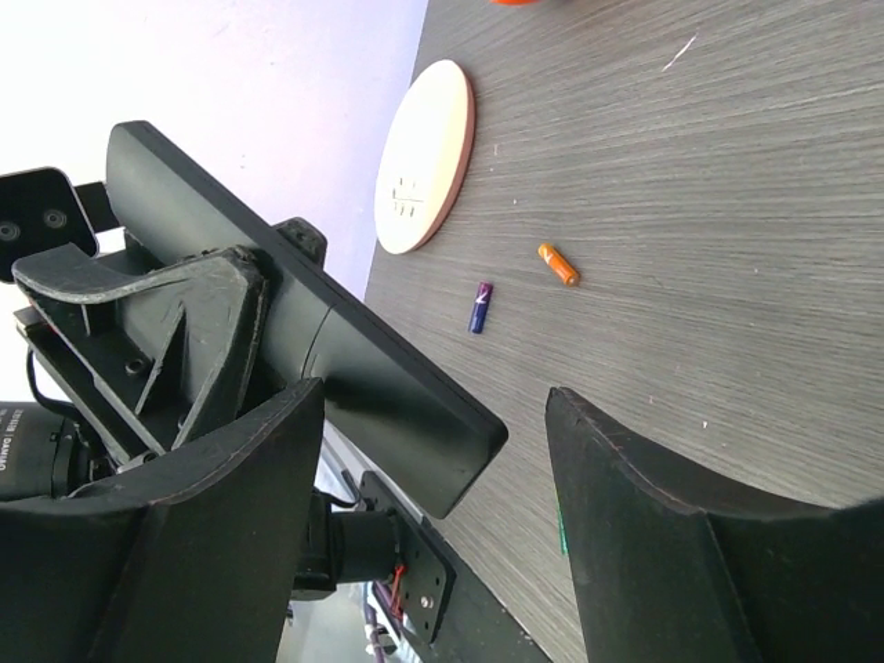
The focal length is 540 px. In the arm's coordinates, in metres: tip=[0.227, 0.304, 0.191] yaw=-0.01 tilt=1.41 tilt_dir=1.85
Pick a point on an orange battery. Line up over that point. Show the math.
Orange battery: pixel (567, 272)
Going straight down, the gripper lands at: (434, 396)
Error right in the image ≈ -0.110 m (as if seen from straight overhead; perspective puts the point's pixel right of the landing spot)
Error up in the image ≈ 0.128 m
Image right, in the arm's axes = (cos(yaw), sin(yaw)) = (cos(-0.01), sin(-0.01)) = (1.000, -0.010)
Image up, in the arm's axes = (-sin(yaw), cos(yaw)) = (0.010, 1.000)
Move = error right × image right + error up × image up = -0.110 × (1.000, -0.010) + 0.128 × (0.010, 1.000) = (-0.109, 0.129) m
Goal = tip + move = (0.227, 0.304) + (-0.109, 0.129) = (0.118, 0.433) m
Distance to move = √((-0.109)² + 0.129²) = 0.169 m
Lined up already (within 0.02 m)? 0.169 ≥ 0.02, so no
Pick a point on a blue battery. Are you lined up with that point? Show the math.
Blue battery: pixel (484, 297)
Going straight down, the gripper lands at: (434, 396)
Error right in the image ≈ -0.208 m (as if seen from straight overhead; perspective puts the point's pixel right of the landing spot)
Error up in the image ≈ 0.149 m
Image right, in the arm's axes = (cos(yaw), sin(yaw)) = (cos(-0.01), sin(-0.01)) = (1.000, -0.010)
Image up, in the arm's axes = (-sin(yaw), cos(yaw)) = (0.010, 1.000)
Move = error right × image right + error up × image up = -0.208 × (1.000, -0.010) + 0.149 × (0.010, 1.000) = (-0.207, 0.151) m
Goal = tip + move = (0.227, 0.304) + (-0.207, 0.151) = (0.020, 0.455) m
Distance to move = √((-0.207)² + 0.151²) = 0.256 m
Lined up (within 0.02 m)? 0.256 ≥ 0.02, so no
